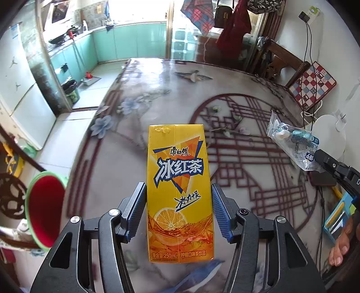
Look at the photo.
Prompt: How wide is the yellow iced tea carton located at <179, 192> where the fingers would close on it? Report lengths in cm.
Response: 5.3 cm

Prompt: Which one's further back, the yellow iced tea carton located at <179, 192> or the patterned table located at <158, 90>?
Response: the patterned table

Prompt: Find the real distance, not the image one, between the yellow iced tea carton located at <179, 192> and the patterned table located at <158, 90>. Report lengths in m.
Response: 0.329 m

